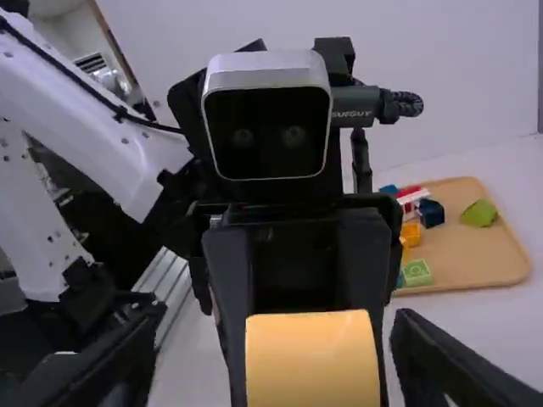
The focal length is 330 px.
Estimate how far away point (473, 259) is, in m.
0.448
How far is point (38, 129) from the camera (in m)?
0.243
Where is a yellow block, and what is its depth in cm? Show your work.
Pixel: (311, 359)
Endpoints: (246, 358), (376, 358)
Size in pixels = 376 − 246 = 130 px
Actual size ≈ 3.2 cm
Distance = focal length × actual size ÷ size in pixels = 330 × 3.2 ÷ 130 = 8.1 cm
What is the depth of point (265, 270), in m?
0.152
